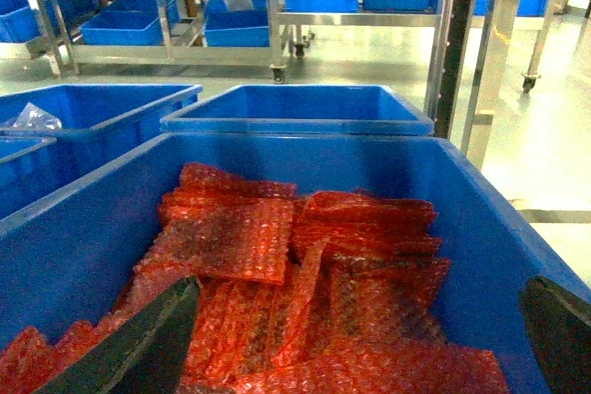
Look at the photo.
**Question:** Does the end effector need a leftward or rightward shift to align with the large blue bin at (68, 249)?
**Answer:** left

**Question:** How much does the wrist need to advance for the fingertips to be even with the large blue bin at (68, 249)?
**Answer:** 16.5cm

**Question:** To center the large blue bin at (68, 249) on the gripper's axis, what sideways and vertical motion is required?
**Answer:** left: 20.4cm and down: 11.7cm

